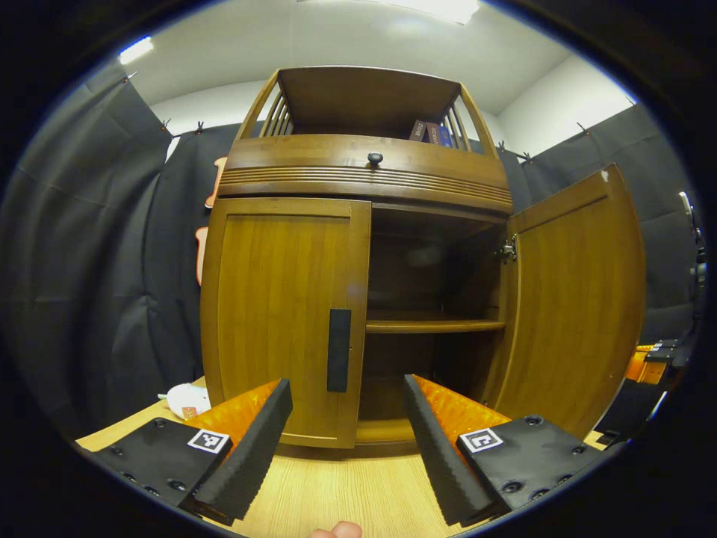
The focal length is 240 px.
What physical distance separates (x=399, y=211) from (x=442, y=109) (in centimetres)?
60.2

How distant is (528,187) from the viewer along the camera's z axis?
1.033 metres

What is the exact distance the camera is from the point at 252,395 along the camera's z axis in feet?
0.363

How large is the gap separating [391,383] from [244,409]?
71.2cm

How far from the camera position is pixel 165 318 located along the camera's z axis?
0.782 metres

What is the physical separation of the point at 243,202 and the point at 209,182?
0.729 meters

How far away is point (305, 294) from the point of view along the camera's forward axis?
1.223 ft

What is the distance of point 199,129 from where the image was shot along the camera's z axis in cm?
86.2

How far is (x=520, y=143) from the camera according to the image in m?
1.063

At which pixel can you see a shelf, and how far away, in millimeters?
(435, 326), 384 millimeters

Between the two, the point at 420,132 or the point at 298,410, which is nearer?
the point at 298,410

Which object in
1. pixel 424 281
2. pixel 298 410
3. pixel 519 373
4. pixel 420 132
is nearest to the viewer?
pixel 519 373

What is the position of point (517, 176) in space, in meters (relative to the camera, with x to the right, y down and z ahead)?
(0.892, -0.583, 1.020)

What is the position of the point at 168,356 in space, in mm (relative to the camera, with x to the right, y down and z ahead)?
(-846, 441, 749)

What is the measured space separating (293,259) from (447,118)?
78.8cm

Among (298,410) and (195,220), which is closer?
(298,410)

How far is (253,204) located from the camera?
1.216 ft

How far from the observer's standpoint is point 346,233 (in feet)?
1.261

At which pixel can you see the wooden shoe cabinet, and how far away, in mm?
[364, 168], 393 mm
